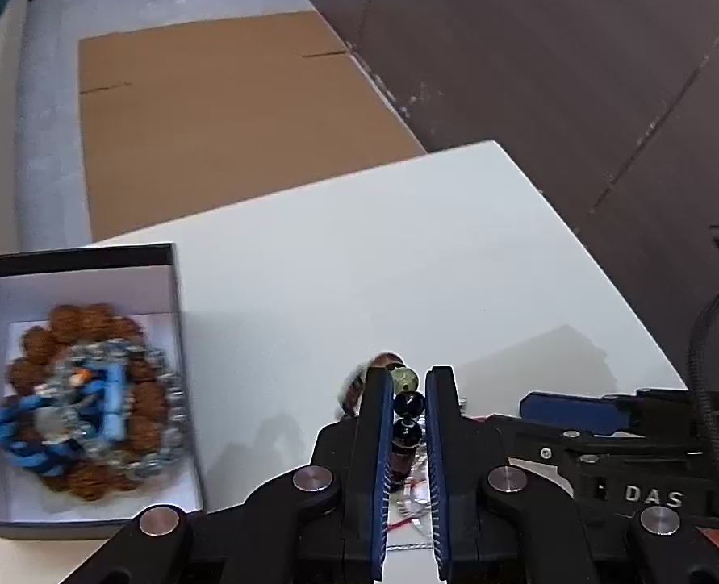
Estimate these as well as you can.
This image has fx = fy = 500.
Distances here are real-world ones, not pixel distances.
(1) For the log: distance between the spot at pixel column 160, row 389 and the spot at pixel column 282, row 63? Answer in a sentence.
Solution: The straight-line distance between the spot at pixel column 160, row 389 and the spot at pixel column 282, row 63 is 106.3 centimeters.
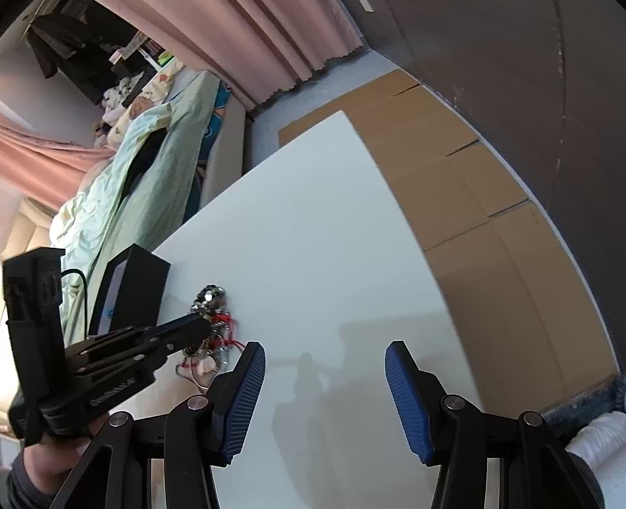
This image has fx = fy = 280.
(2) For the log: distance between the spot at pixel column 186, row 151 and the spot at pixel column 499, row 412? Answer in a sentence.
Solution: The straight-line distance between the spot at pixel column 186, row 151 and the spot at pixel column 499, row 412 is 105.2 centimeters.
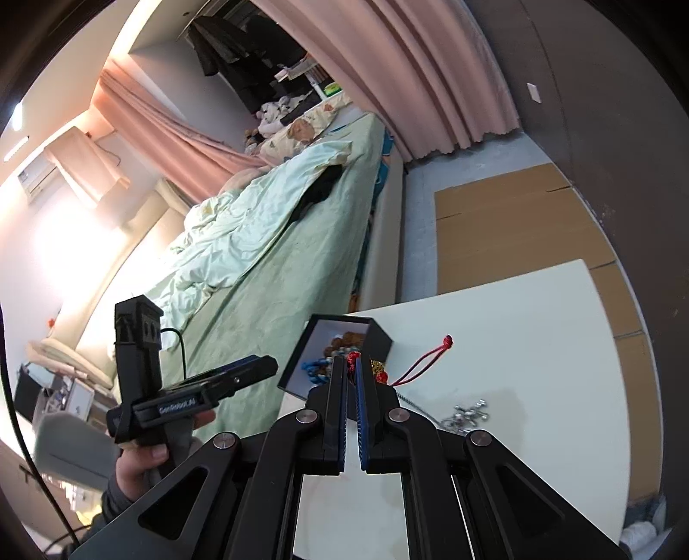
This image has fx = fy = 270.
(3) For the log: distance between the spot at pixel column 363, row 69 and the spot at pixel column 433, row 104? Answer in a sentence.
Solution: The straight-line distance between the spot at pixel column 363, row 69 and the spot at pixel column 433, row 104 is 43.0 centimeters.
